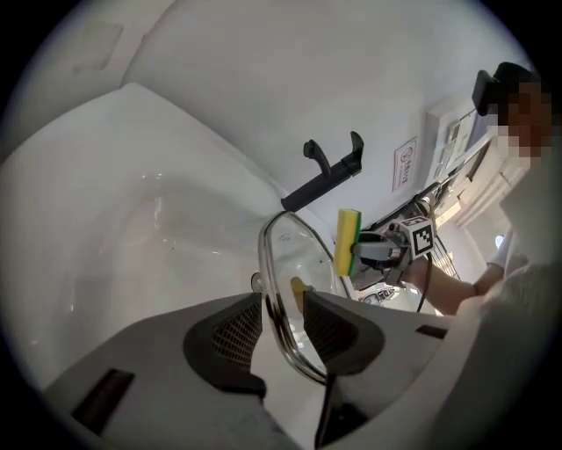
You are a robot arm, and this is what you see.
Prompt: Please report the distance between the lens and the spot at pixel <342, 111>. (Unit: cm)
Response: 22.3 cm

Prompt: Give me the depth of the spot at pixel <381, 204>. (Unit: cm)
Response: 56.8 cm

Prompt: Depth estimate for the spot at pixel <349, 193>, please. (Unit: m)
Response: 0.453 m

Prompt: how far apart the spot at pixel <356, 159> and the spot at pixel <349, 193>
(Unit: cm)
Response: 25.3 cm

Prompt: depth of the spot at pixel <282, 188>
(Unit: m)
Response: 0.335 m

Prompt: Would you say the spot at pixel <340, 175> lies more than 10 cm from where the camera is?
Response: Yes

